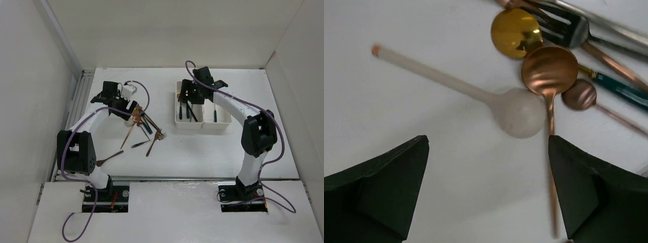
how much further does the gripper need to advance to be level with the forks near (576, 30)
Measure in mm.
Around 89 mm forward.
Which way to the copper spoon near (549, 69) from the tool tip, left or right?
Should be right.
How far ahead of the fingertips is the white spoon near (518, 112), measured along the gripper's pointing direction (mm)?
56 mm more.
